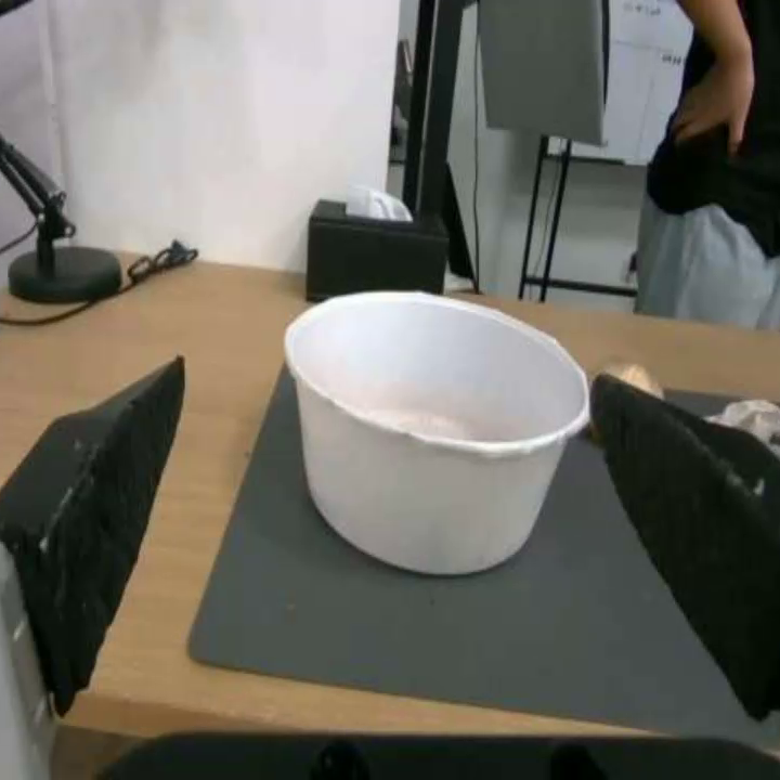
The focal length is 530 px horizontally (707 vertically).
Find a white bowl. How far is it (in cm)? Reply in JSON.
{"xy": [441, 407], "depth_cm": 51.0}
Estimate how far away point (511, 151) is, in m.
3.047
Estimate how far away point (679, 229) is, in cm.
112.0
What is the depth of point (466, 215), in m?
3.173
